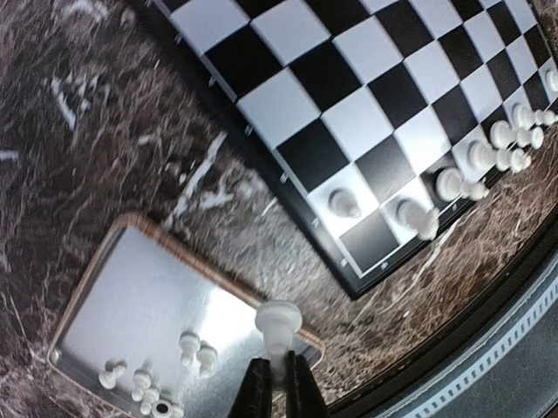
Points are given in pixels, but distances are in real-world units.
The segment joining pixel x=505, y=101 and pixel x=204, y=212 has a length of 22.4 cm.
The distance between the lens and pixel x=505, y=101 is 16.0 cm.
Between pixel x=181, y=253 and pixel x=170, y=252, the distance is 0.7 cm.
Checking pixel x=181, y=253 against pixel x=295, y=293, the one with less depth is pixel x=181, y=253.
